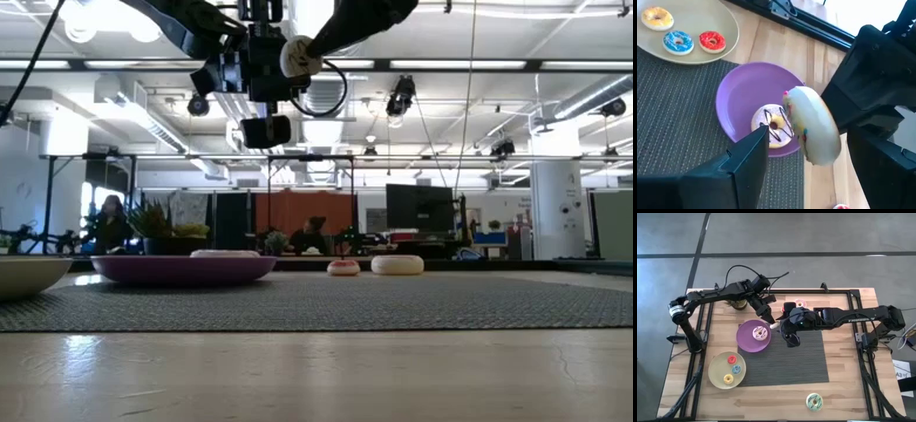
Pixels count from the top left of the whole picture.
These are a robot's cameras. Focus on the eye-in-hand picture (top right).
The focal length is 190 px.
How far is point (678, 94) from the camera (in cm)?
32.2
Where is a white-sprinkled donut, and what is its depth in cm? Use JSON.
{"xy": [813, 132], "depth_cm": 10.9}
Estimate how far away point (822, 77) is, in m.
0.499
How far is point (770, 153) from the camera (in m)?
0.326
